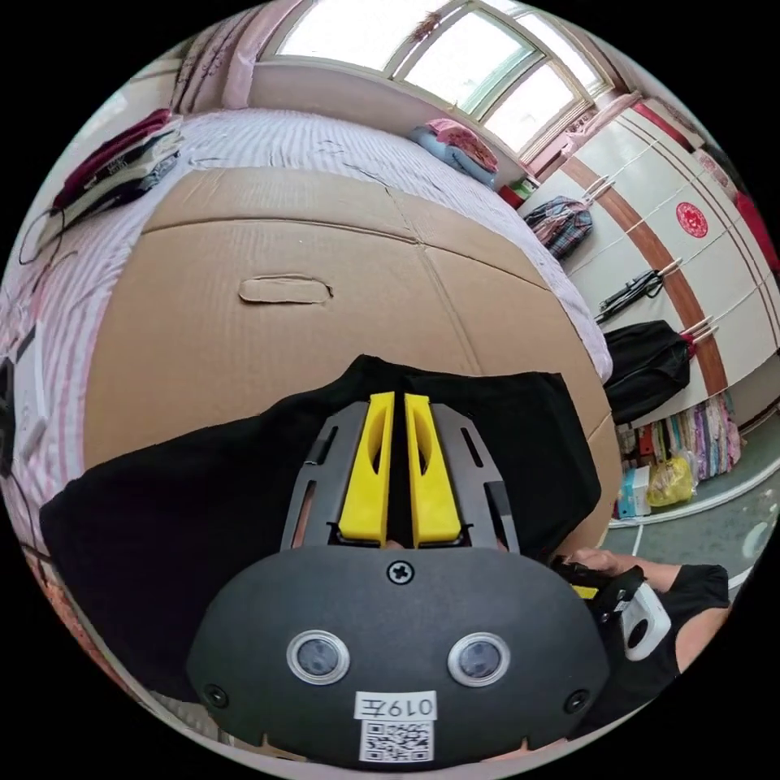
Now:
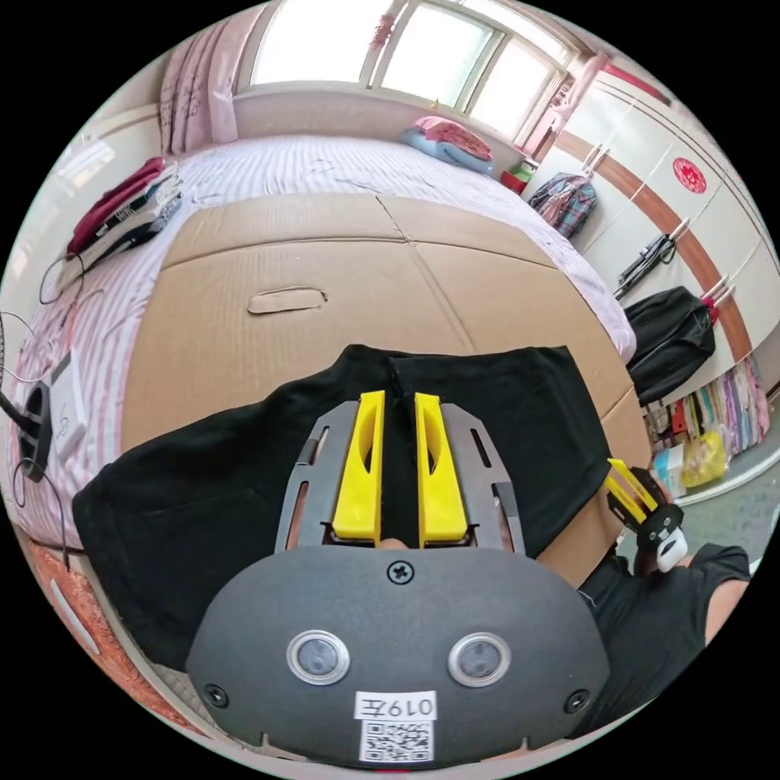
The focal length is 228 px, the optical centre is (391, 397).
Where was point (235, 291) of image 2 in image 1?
[225, 270]
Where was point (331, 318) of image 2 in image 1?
[337, 319]
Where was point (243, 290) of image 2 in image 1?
[235, 270]
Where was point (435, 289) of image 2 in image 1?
[443, 299]
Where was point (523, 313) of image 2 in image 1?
[522, 333]
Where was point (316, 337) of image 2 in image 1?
[319, 338]
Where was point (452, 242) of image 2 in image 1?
[459, 250]
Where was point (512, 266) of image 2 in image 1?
[512, 283]
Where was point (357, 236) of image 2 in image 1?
[366, 229]
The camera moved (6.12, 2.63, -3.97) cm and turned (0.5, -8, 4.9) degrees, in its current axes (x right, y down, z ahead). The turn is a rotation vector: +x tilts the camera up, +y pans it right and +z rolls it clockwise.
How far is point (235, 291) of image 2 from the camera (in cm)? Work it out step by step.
Same point in image 1: (225, 270)
Lens distortion: too large to triangulate
Depth ≈ 36.2 cm
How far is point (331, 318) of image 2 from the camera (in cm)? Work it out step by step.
Same point in image 1: (337, 319)
Lens distortion: small
Corrected for the turn = (337, 319) rotated by (-0.5, 8, -4.9) degrees = (364, 327)
Parallax in x = 364 − 331 = 33 px
Pixels from centre = 364 − 391 = -27 px
Depth = (focal length × move right − pixels from centre × move ahead) ÷ parallax = (228 × 6.12 − (-27) × (-3.97)) ÷ 33 = (1395.36 − 107.19) ÷ 33 = 1288.17 ÷ 33 = 39.0 cm
